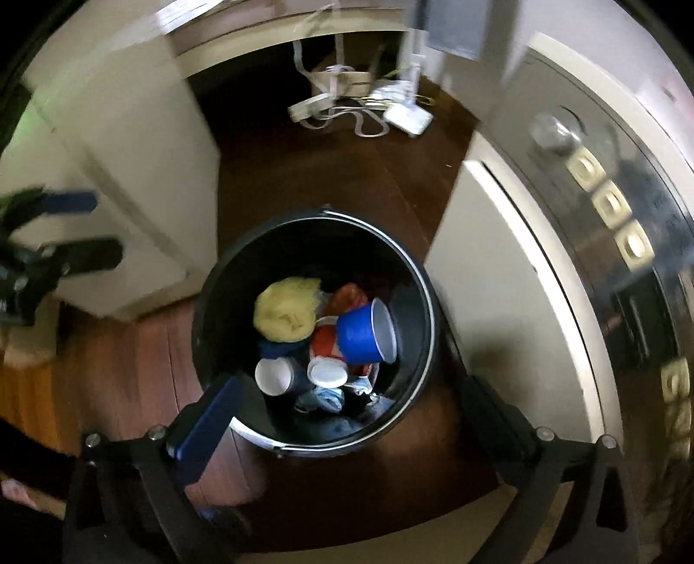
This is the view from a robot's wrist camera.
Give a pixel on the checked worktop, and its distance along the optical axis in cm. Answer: Checked worktop not found
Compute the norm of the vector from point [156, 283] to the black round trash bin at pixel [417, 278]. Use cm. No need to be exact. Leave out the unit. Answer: 45
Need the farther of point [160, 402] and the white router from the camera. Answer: white router
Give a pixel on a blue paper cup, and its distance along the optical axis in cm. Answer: [362, 334], 29 centimeters
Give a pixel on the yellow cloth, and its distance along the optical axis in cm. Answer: [286, 313], 33 centimeters
